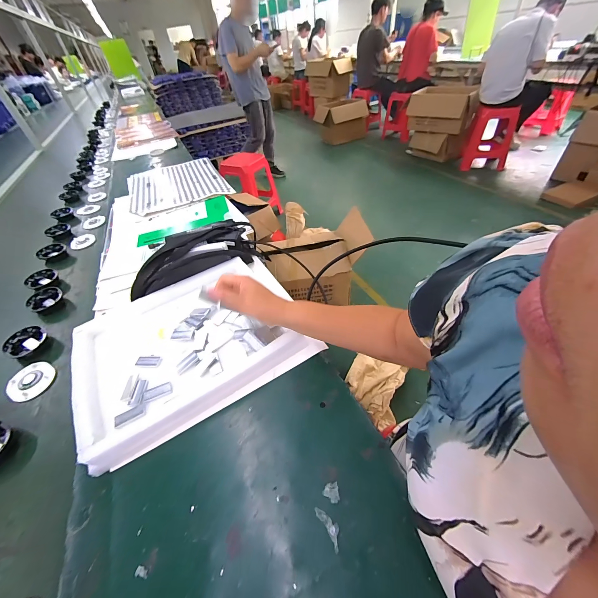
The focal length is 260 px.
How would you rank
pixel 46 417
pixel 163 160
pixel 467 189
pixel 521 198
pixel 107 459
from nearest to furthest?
pixel 107 459
pixel 46 417
pixel 163 160
pixel 521 198
pixel 467 189

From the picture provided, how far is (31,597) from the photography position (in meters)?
0.30

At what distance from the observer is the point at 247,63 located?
79.50 inches

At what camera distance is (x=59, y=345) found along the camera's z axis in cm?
57.3

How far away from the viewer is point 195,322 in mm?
514

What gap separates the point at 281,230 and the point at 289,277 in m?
0.59

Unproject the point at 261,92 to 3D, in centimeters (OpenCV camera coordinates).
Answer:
(-30.9, -170.8, 219.2)

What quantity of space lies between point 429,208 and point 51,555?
8.090ft

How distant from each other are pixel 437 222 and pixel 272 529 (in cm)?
221.4

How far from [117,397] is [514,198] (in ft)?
8.70

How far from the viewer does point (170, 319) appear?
53.8 cm

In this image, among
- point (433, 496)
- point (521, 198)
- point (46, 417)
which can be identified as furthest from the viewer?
point (521, 198)

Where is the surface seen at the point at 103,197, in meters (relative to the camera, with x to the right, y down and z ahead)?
(-0.804, -0.419, 1.092)

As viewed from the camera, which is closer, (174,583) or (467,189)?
(174,583)

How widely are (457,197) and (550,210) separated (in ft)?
1.97

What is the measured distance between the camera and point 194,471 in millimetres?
364

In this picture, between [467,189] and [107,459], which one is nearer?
[107,459]

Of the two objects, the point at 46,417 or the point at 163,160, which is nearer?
the point at 46,417

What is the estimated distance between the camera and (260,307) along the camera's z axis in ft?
1.35

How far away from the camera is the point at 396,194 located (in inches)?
90.24

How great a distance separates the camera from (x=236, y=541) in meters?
0.31

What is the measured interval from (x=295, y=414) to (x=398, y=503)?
16.5cm

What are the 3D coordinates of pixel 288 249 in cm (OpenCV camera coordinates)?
(-5.4, -24.9, 133.4)
